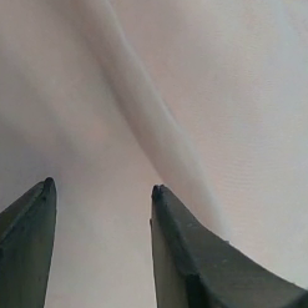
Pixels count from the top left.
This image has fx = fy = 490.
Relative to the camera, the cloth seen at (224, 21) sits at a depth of 8.8 inches.
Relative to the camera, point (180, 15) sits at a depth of 8.2 inches.
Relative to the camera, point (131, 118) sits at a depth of 8.4 inches.
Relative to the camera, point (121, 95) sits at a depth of 8.1 inches.
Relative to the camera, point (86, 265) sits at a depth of 9.2 inches.
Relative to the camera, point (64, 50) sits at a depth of 7.3 inches.
